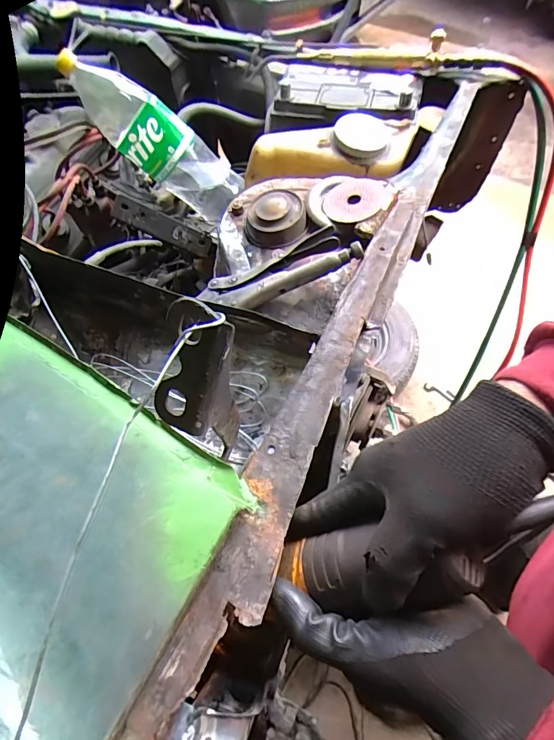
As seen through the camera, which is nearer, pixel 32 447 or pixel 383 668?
pixel 383 668

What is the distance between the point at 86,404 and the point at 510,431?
0.892 feet

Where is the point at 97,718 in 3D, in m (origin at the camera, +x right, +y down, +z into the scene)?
(-0.091, 0.176, 0.217)

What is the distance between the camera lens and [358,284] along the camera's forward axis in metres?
0.42

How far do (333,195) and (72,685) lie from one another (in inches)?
18.98

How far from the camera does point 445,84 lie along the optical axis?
0.71m

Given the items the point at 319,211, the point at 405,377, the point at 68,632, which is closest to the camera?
the point at 68,632

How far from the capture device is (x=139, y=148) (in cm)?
63.1

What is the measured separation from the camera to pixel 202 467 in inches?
12.56

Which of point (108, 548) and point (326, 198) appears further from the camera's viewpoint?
point (326, 198)

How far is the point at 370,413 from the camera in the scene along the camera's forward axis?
950 millimetres

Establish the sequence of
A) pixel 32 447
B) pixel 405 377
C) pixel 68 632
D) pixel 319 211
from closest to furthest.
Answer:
pixel 68 632 < pixel 32 447 < pixel 319 211 < pixel 405 377

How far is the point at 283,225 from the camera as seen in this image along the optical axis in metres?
0.47

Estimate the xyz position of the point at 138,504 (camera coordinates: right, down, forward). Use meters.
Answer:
(-0.088, 0.085, 0.272)

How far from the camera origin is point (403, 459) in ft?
0.81

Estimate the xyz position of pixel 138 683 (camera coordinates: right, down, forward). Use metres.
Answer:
(-0.073, 0.166, 0.226)

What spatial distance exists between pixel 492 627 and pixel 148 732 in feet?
0.68

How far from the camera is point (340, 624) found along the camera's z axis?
26.2cm

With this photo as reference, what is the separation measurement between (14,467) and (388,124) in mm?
584

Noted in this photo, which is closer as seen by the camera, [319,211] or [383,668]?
[383,668]

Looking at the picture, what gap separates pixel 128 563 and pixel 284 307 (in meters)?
0.30

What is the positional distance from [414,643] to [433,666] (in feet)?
0.04

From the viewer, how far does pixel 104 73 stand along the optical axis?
0.59 metres
